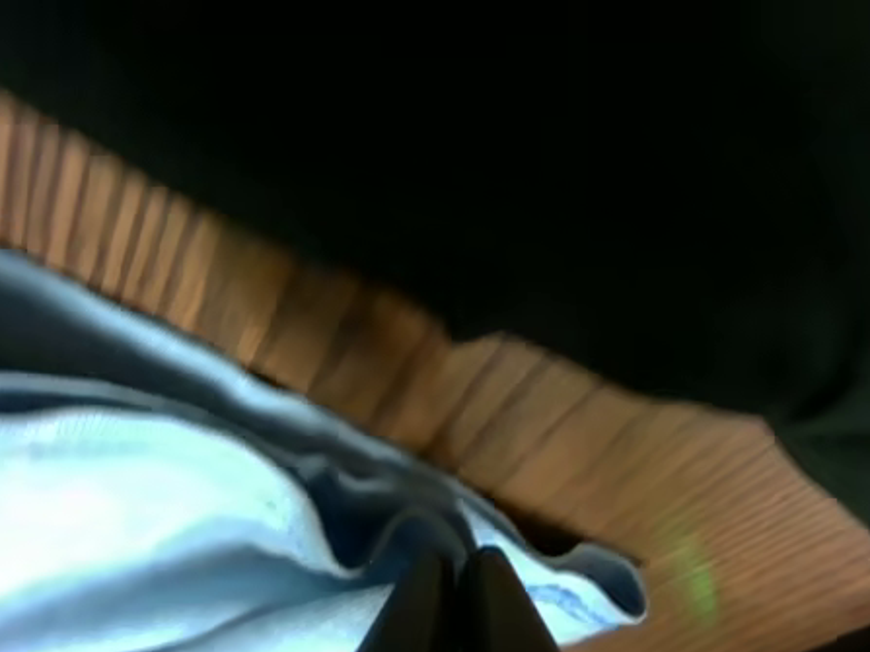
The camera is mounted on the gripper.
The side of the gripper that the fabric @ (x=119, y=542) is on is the left.
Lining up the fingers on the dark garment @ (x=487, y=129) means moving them 0.3 cm to the right and 6.4 cm up.
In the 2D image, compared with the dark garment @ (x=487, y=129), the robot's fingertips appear lower.
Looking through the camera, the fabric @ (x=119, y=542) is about 11.7 cm away.
